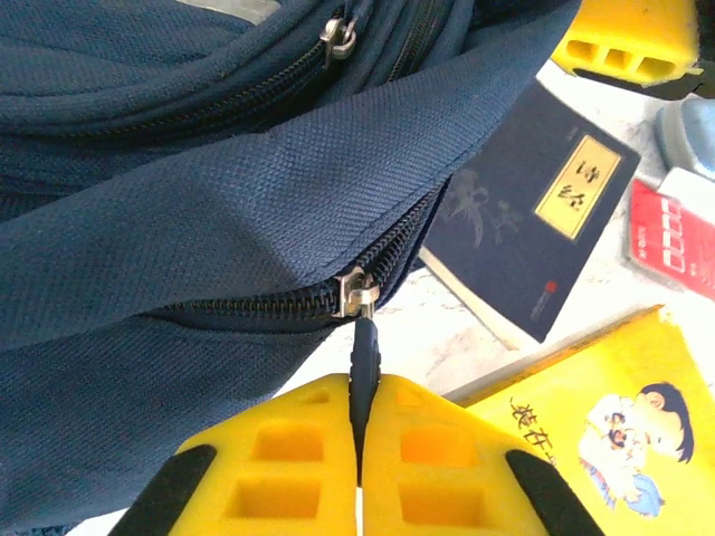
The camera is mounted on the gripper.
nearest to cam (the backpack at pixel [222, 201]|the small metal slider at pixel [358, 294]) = backpack
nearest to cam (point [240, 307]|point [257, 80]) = point [240, 307]
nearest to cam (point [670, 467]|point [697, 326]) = point [670, 467]
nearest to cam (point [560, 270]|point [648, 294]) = point [560, 270]
